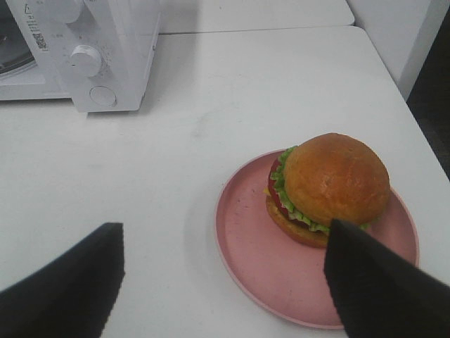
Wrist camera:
Relative to where the hand is now, is the pink plate located at (247, 246) left or right?
right
In the left-right direction, how far is the burger located at (329, 189) from the fingers, in cm? Roughly is fine.
10 right
How far ahead along the tool axis is the burger located at (329, 189) from the TCP, in cm? Roughly is fine. Leave out the unit.
19
